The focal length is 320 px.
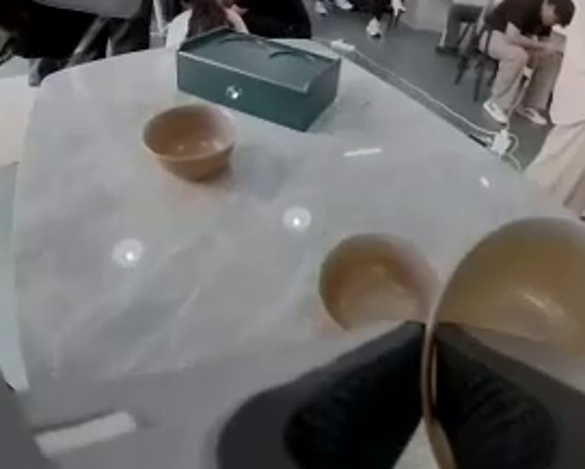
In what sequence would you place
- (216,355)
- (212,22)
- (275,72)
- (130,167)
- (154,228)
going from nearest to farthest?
1. (216,355)
2. (154,228)
3. (130,167)
4. (275,72)
5. (212,22)

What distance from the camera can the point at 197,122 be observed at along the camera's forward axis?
1.489ft

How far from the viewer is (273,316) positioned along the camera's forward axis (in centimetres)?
32.0

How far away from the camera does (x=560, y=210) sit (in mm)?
420

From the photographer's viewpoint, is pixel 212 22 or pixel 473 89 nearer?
pixel 212 22

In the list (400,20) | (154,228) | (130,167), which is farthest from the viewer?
(400,20)

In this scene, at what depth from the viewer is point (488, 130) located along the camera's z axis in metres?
2.00

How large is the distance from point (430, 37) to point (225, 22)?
3.14m

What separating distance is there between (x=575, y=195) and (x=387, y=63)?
7.437 ft

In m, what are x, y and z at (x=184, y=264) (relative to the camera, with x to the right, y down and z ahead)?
(-0.108, 0.031, 0.352)

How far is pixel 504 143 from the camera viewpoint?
181.8cm

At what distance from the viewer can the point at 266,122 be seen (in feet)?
1.71

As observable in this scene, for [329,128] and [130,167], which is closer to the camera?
[130,167]

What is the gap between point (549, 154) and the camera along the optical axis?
35.08 inches

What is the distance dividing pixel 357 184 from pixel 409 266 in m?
0.16

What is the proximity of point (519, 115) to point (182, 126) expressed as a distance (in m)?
2.85

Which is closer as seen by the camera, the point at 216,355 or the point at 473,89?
the point at 216,355

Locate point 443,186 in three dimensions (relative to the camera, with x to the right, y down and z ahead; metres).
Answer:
(0.220, -0.066, 0.446)

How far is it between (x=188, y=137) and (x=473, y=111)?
2458 millimetres

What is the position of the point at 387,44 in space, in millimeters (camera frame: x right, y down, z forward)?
(897, -2031, 3027)

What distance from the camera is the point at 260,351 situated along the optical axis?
300mm

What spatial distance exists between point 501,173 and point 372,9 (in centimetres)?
371.8

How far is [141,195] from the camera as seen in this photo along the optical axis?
0.41 m
